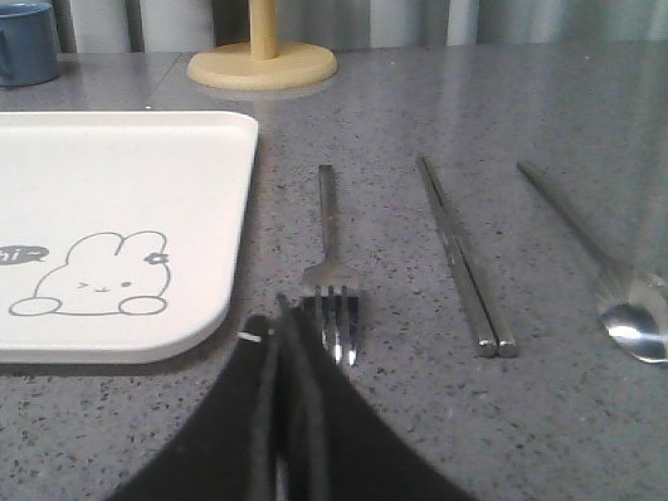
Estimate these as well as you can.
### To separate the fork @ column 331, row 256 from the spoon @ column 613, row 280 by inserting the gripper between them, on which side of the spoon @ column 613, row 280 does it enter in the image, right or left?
left

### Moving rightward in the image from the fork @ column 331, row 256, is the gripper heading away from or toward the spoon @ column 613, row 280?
toward

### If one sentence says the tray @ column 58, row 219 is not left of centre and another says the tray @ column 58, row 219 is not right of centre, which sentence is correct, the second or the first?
the second

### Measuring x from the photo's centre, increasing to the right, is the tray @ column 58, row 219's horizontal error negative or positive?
negative

